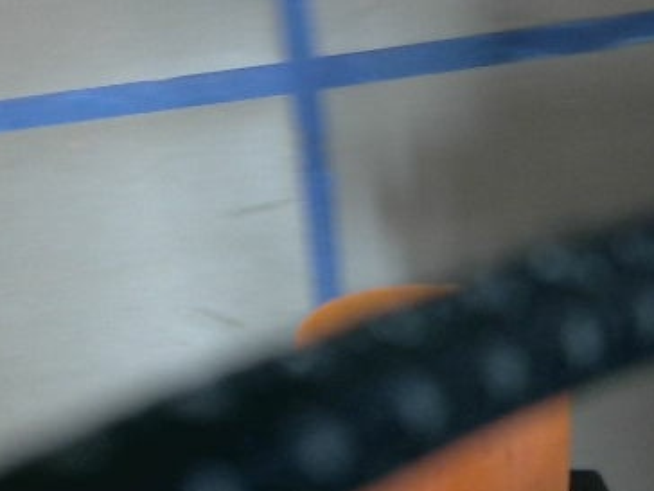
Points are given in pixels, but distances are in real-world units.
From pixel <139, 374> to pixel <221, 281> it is 4.5 cm.
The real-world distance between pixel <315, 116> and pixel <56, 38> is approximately 8.6 cm.
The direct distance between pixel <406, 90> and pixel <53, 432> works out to 17.1 cm.
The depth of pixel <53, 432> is 30.0 cm.
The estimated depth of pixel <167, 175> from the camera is 27.5 cm.
